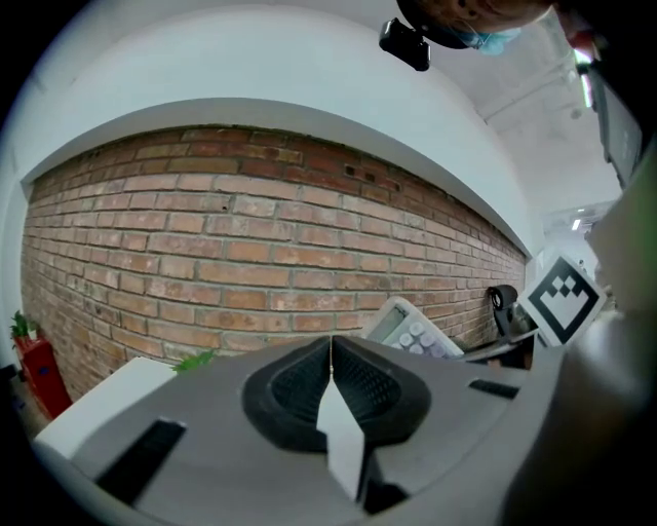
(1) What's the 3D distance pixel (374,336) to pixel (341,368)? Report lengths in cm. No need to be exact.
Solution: 12 cm
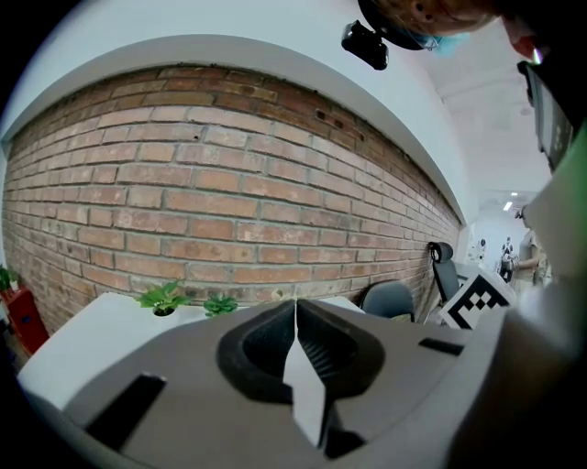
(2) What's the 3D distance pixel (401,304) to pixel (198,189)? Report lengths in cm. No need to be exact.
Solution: 91 cm
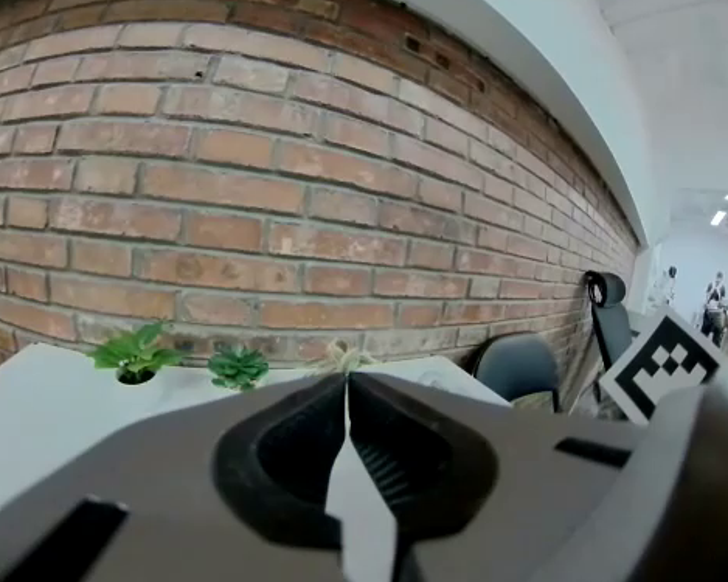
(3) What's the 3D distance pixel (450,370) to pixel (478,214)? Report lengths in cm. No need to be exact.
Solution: 32 cm
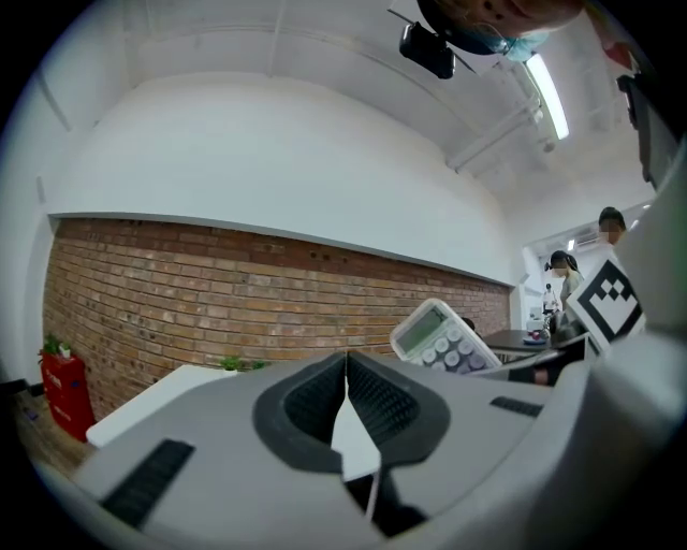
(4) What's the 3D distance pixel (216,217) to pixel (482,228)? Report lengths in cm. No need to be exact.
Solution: 245 cm
